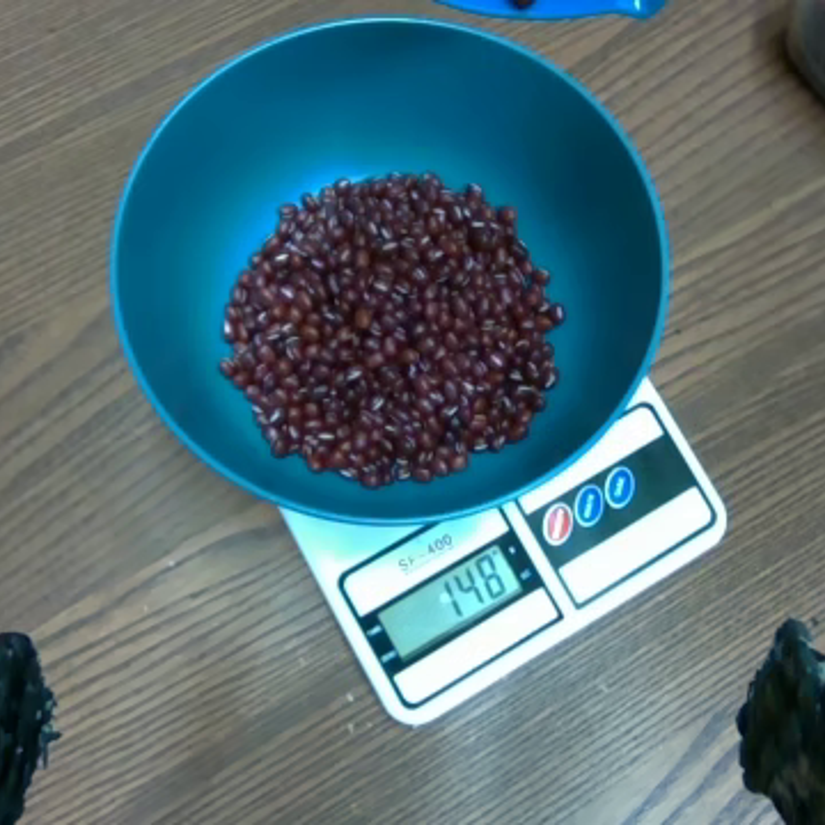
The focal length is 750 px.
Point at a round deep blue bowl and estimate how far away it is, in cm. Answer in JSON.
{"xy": [365, 99], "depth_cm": 27.2}
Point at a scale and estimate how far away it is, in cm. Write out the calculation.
Location: (457, 594)
Opposite edges: (339, 624), (683, 442)
Apparent size = √((683 - 339)² + (624 - 442)²) = 389 px
True size ≈ 15.2 cm
Distance from the camera = focal length × true size / apparent size = 750 × 15.2 / 389 = 29.3 cm
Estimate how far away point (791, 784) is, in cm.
8.9
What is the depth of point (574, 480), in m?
0.290
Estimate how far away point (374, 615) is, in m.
0.276
